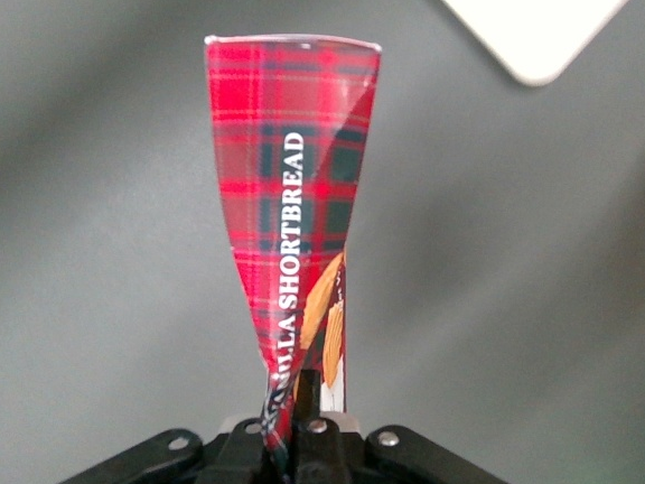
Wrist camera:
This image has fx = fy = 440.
the red tartan cookie box depth	9.8cm
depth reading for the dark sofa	dark sofa not found
